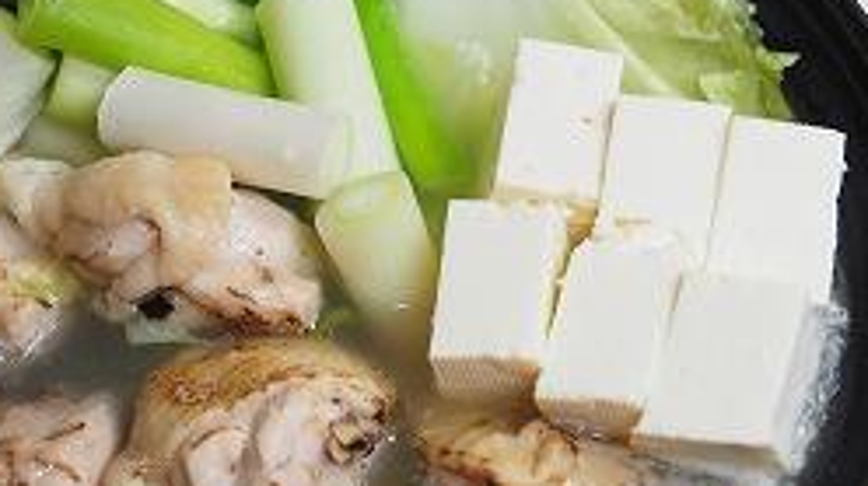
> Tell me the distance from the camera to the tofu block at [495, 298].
58.8 centimeters
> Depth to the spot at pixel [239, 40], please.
65.6 centimeters
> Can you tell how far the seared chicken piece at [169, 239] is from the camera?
60.2 centimeters
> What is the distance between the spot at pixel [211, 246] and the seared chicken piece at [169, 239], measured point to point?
0.9 centimeters
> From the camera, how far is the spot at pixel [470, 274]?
59.1 centimeters
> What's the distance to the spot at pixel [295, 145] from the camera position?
62.0 centimeters
